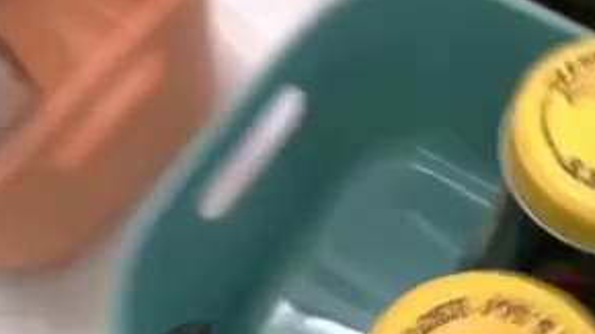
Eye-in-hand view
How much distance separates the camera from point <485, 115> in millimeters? Depth: 222 mm.
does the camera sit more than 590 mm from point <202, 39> No
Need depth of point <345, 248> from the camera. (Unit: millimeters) The camera is 242 mm from point <345, 248>.
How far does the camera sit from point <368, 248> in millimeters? Estimated at 241 mm.
